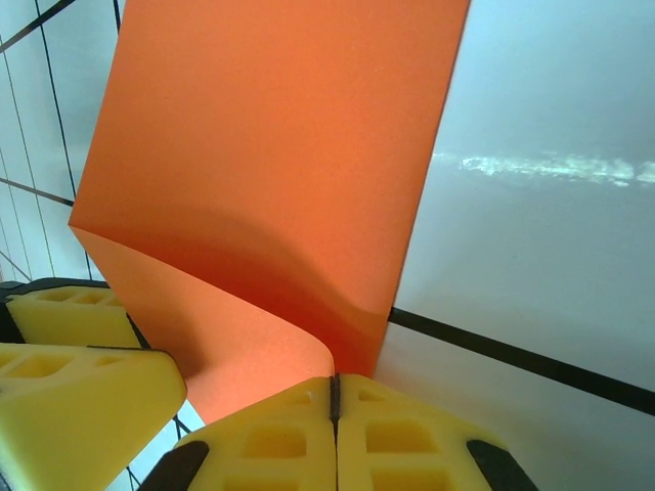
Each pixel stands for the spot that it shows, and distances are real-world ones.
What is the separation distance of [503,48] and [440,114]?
0.014 m

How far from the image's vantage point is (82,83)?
19.4 centimetres

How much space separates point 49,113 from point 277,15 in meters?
0.214

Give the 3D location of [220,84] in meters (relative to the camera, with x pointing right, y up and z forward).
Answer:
(-0.028, 0.044, 0.107)

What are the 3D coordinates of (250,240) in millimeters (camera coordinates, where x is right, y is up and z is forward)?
(-21, 2, 110)

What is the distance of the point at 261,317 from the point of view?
10.0 centimetres

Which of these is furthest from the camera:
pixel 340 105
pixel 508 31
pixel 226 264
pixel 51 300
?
pixel 51 300

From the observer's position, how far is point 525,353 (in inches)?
2.90

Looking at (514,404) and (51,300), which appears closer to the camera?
(514,404)

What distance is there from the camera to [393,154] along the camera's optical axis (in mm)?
83

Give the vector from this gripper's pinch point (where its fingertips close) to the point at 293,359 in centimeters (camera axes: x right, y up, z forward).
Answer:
(-1.0, 0.7, 0.7)

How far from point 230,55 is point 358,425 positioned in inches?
3.65

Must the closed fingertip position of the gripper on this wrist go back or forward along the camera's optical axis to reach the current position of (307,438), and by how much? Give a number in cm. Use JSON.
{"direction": "back", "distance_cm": 2.7}

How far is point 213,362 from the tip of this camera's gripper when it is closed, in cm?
3.8

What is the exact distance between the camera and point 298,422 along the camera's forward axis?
0.070 m

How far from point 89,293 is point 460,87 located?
0.134 meters

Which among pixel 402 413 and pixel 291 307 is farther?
pixel 291 307

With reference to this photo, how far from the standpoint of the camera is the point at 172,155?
4.53 inches

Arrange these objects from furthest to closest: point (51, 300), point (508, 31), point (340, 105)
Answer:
point (51, 300) > point (340, 105) > point (508, 31)

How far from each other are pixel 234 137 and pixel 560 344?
8.8 centimetres

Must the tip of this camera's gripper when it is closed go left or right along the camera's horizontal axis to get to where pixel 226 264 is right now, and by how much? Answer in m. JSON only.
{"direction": "left", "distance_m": 0.030}

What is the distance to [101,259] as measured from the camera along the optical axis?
114mm

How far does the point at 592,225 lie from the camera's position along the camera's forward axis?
0.204 ft

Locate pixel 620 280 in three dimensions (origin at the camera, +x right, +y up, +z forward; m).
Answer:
(0.045, -0.005, 0.061)

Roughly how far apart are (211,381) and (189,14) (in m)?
0.101

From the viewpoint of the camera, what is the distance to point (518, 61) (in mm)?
64
